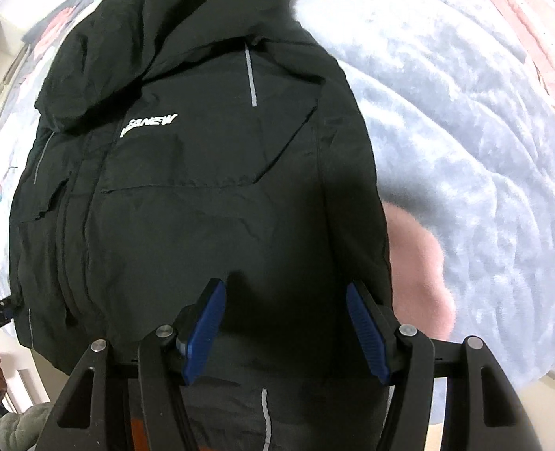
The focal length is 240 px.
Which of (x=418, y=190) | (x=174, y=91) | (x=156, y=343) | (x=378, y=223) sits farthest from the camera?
(x=174, y=91)

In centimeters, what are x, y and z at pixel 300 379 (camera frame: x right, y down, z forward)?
(1.3, 9.5, 12.8)

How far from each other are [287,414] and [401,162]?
0.635ft

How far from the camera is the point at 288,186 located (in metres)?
0.154

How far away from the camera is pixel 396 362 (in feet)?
0.206

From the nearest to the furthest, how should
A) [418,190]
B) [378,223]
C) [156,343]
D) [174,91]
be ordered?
[156,343], [378,223], [418,190], [174,91]

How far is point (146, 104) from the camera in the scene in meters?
0.196

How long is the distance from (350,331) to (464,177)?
0.479 feet

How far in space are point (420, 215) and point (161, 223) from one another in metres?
0.186

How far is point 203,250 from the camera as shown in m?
0.155

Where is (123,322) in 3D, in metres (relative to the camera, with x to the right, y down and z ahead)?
(-0.128, 0.080, 0.161)

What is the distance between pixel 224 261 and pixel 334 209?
7.5 centimetres

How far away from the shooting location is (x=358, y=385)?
11.4 cm

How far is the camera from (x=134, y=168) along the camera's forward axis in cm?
17.1

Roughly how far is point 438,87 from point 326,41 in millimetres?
117

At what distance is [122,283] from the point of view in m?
0.165

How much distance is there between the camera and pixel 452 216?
0.148 meters

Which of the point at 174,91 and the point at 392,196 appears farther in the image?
the point at 174,91

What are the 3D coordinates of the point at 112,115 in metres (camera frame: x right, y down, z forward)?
(-0.186, -0.121, 0.208)

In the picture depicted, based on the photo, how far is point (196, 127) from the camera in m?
0.175

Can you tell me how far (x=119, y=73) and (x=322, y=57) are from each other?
0.681 ft

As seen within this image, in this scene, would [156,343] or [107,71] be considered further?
[107,71]
